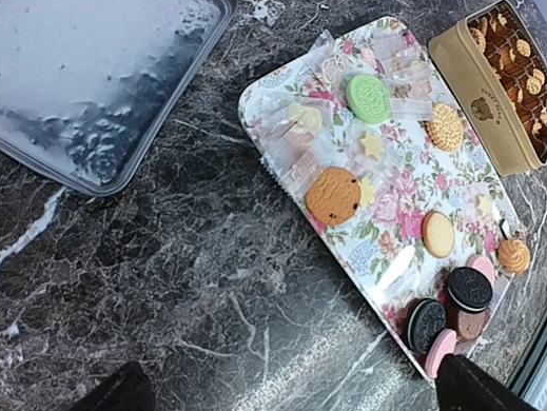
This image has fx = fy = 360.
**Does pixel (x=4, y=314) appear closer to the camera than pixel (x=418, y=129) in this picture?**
Yep

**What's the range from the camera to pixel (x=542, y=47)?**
Approximately 20.0 in

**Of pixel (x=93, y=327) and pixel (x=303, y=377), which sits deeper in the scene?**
Pixel (x=303, y=377)

